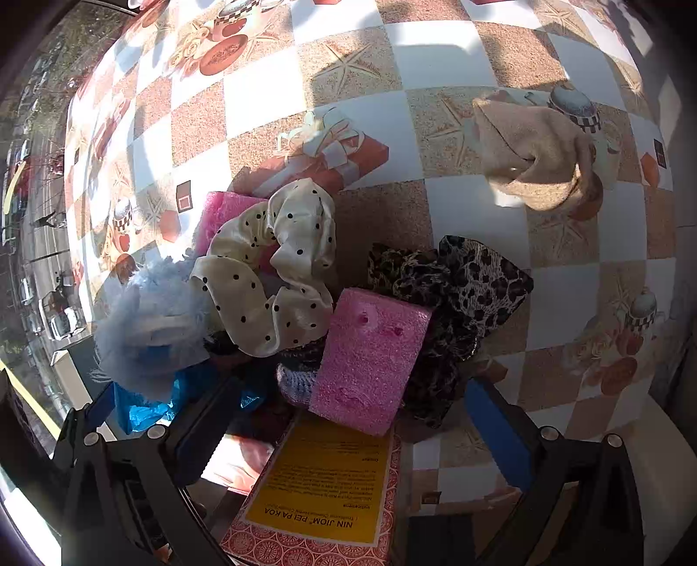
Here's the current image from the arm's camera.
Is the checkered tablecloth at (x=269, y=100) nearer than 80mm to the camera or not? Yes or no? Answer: No
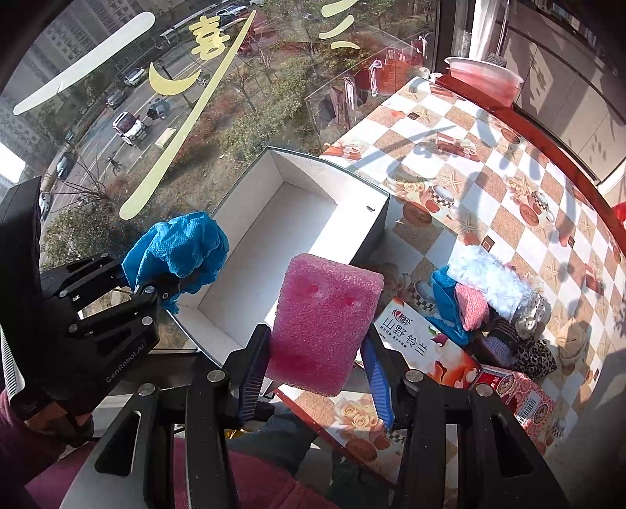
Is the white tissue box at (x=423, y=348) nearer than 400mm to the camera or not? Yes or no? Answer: Yes
